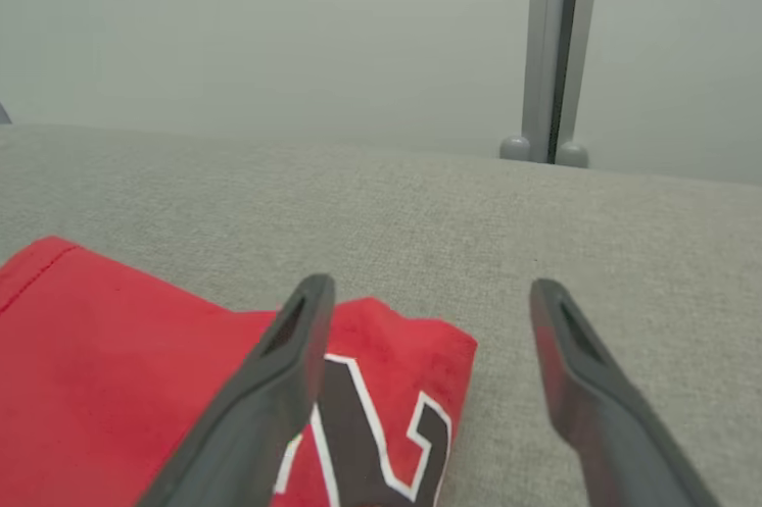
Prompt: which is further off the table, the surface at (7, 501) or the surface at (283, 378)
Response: The surface at (283, 378).

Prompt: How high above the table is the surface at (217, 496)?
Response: ~9.7 cm.

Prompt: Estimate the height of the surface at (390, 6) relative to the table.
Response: ~3.1 cm.

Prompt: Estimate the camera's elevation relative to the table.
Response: ~15.8 cm.

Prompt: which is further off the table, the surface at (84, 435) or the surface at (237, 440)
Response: The surface at (237, 440).

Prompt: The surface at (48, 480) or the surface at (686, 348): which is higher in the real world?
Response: The surface at (48, 480).

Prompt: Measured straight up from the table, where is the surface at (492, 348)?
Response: ~0.0 cm.

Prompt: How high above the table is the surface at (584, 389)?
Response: ~9.2 cm.

